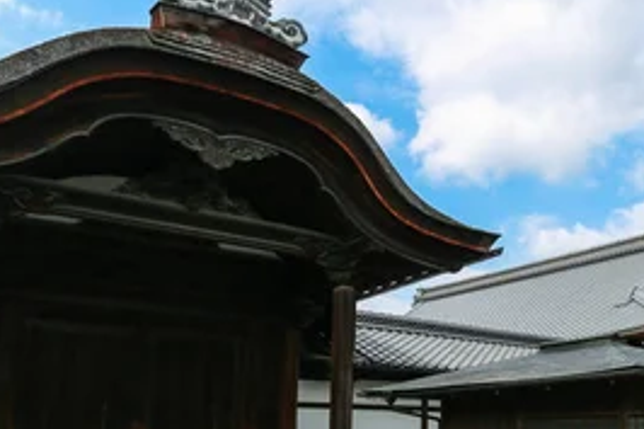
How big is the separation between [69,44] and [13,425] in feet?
16.4

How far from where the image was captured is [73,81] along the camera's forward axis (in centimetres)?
716

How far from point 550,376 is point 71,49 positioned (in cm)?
639

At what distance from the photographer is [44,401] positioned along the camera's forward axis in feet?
31.0

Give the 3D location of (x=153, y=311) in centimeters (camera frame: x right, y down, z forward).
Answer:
(-234, 146, 1012)

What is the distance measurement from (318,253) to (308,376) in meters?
4.18

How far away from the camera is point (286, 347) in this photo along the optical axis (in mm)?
10757

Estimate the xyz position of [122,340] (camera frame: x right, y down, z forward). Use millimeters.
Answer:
(-2752, 1858, 10012)

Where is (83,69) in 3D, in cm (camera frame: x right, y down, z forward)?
(-219, -133, 722)

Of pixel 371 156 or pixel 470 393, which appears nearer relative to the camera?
pixel 371 156

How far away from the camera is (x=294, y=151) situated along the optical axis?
806 centimetres

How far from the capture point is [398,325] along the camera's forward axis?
15935mm

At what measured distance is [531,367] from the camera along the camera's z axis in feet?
30.7

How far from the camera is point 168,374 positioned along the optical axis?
33.2 feet

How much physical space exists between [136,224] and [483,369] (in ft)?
18.9

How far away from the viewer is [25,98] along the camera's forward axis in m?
7.02

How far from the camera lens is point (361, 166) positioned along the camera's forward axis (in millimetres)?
8230

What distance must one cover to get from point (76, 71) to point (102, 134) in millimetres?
1375

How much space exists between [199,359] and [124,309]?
1288mm
